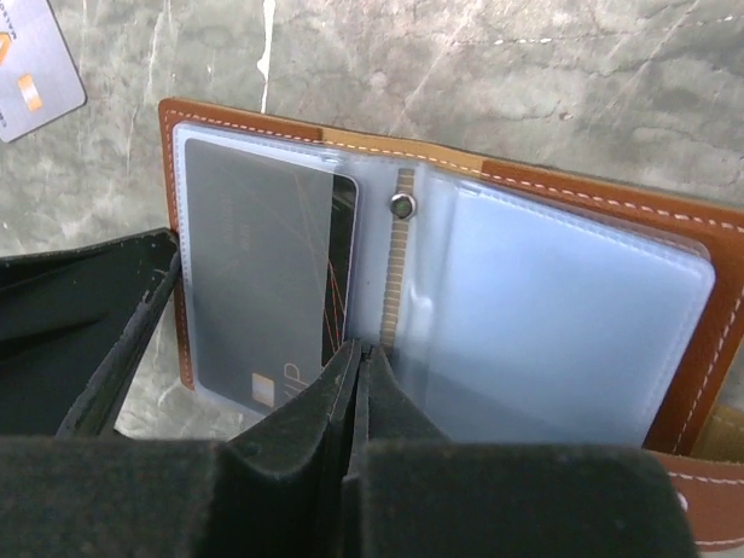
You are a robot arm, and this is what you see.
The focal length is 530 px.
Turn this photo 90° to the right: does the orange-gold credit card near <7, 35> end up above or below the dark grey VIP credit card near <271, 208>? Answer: Above.
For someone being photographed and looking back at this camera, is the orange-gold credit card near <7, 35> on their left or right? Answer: Right.
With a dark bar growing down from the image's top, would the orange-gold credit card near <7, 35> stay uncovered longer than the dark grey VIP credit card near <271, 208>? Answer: No.
